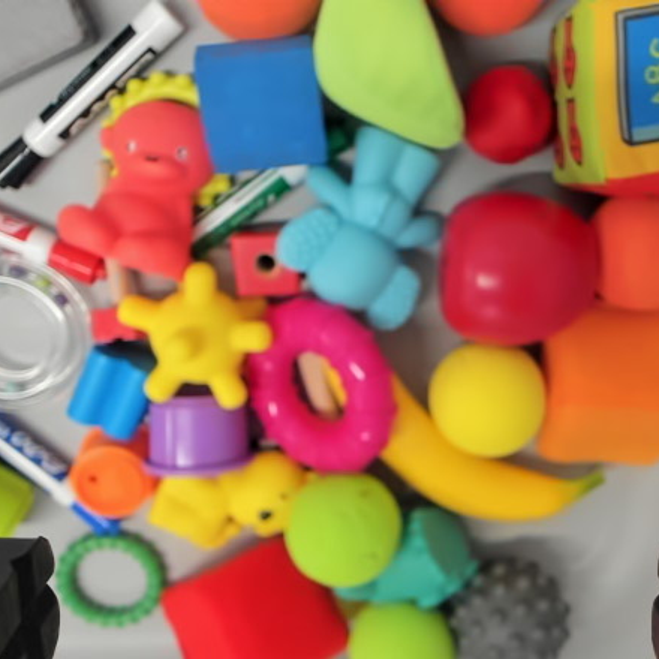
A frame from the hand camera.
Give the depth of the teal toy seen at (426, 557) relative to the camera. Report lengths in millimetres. 398 mm
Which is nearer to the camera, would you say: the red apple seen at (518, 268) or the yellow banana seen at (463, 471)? the red apple
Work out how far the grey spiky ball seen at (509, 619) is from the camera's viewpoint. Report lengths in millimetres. 410 mm
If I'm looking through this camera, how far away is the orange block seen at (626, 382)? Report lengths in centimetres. 38.7 cm
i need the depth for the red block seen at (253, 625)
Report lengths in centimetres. 41.1 cm
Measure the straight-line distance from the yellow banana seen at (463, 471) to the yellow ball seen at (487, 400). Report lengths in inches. 2.0 in
